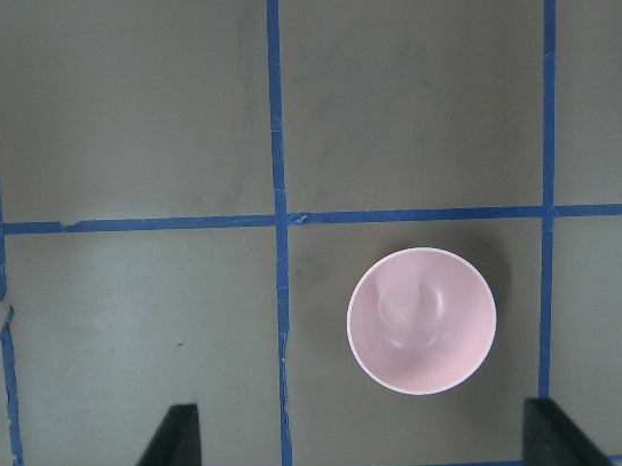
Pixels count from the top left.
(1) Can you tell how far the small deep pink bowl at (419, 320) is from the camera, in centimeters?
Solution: 47.4
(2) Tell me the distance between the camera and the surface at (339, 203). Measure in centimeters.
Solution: 46.1
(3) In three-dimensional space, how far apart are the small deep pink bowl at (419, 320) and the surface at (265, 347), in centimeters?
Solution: 14.0
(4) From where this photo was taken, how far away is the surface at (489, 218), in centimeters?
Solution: 46.6
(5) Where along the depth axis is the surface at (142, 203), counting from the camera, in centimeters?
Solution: 45.7
